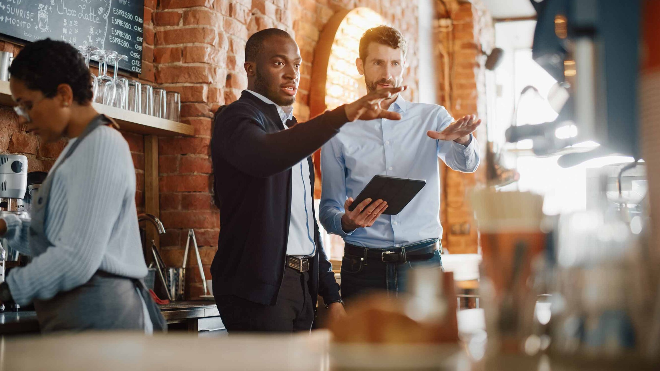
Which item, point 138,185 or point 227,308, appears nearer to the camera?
point 227,308

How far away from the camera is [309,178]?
219 cm

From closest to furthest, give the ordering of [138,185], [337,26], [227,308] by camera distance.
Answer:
[227,308]
[138,185]
[337,26]

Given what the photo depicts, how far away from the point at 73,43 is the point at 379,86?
1269mm

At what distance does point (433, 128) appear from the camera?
96.2 inches

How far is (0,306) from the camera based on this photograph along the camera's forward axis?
2197 mm

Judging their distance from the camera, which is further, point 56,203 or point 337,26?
point 337,26

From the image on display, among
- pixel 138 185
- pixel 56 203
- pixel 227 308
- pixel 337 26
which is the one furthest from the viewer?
pixel 337 26

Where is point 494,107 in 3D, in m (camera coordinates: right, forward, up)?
(1.71, 7.07, 0.81)

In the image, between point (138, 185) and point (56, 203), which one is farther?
point (138, 185)

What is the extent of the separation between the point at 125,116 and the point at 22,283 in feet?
4.59

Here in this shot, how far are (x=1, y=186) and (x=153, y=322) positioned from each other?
43.3 inches

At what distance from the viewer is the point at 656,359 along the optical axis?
753 millimetres

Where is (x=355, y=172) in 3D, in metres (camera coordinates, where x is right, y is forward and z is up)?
(0.09, 2.39, 0.04)

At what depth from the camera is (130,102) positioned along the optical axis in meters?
2.77

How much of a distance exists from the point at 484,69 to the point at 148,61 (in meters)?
4.40

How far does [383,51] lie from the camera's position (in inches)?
96.3

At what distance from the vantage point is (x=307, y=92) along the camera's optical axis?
4.13 meters

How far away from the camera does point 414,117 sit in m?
2.47

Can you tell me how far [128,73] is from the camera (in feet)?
9.95

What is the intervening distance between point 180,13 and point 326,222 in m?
1.38

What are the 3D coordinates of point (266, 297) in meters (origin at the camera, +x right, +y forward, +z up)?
(-0.17, 1.87, -0.31)

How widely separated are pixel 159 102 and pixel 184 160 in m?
0.30
